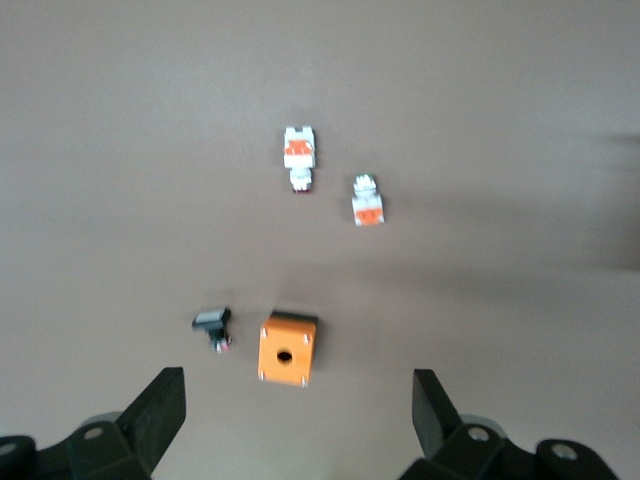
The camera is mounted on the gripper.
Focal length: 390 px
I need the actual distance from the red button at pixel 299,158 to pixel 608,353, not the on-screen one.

Approx. 50.5 centimetres.

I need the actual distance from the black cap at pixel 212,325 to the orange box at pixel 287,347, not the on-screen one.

Approx. 12.3 centimetres.

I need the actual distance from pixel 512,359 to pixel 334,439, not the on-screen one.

Approx. 30.2 centimetres.

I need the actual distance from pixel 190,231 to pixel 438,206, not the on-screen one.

Approx. 35.2 centimetres.

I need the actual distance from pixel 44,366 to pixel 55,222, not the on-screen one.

Approx. 25.7 centimetres.

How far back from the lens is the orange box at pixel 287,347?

Approx. 52.1 centimetres.

